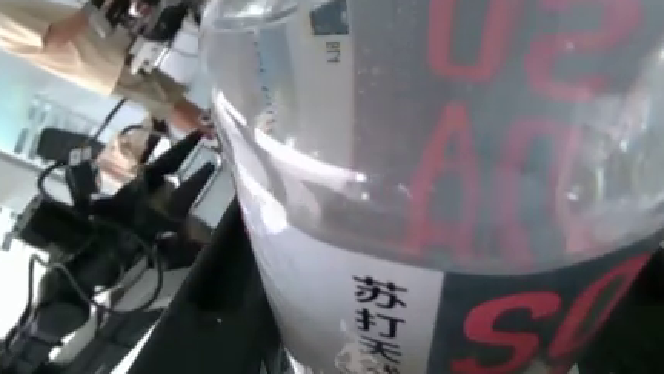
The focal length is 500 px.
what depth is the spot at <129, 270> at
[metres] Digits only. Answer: 0.520
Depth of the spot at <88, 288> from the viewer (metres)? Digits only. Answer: 0.497
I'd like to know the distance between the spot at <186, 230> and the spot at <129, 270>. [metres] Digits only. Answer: 0.068
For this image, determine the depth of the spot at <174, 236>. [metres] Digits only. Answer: 0.541
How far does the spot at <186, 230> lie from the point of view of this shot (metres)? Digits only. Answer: 0.550
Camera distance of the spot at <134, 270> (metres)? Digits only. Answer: 0.522
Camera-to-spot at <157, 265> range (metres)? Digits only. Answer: 0.523
